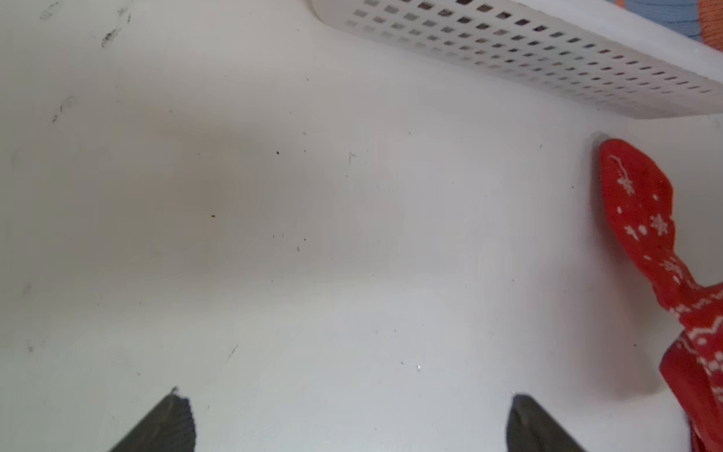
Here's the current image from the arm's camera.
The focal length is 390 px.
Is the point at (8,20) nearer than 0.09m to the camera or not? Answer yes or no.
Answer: no
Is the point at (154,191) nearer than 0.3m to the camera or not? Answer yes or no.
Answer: yes
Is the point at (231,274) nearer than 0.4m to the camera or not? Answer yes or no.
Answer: yes
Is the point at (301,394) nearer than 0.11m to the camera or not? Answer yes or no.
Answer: no
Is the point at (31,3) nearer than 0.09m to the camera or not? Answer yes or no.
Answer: no
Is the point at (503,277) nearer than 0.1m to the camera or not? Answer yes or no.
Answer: no
